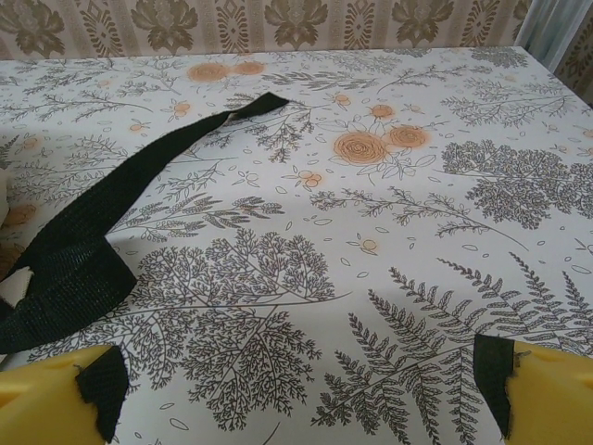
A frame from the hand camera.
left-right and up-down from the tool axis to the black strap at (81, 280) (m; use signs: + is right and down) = (-0.099, 0.020)
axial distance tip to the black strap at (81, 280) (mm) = 66
